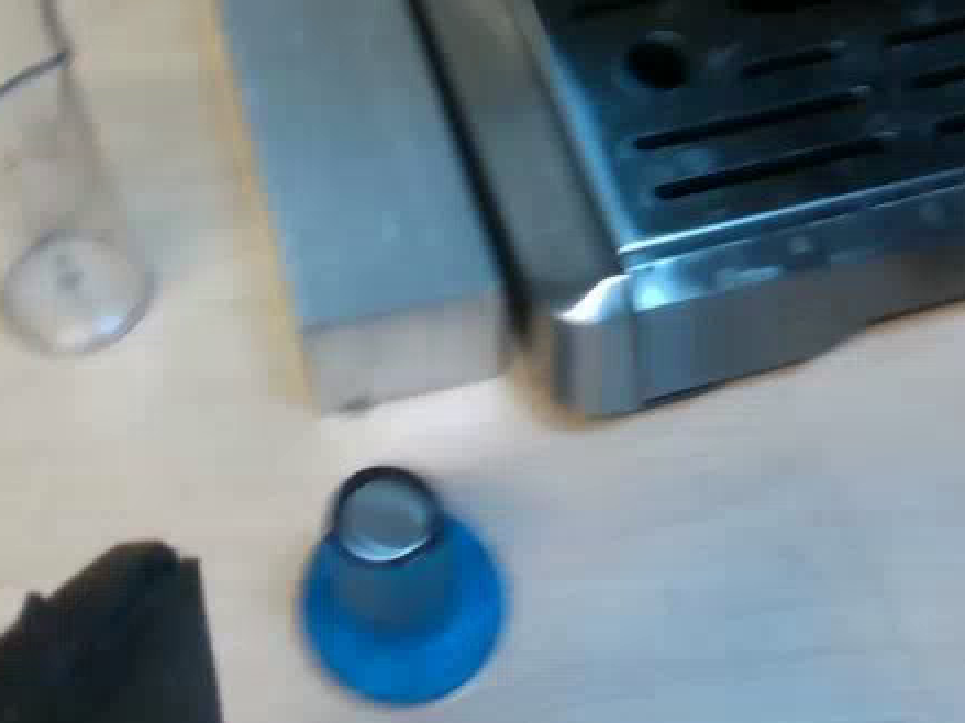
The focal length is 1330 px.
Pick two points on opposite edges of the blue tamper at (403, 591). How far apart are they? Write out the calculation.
Physical size ≈ 4.9 cm
Edges: (313, 556), (497, 628)
Size in the image = √((497 - 313)² + (628 - 556)²) = 198 px
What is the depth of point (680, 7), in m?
0.362
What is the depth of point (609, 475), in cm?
35.7
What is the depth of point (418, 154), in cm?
33.9
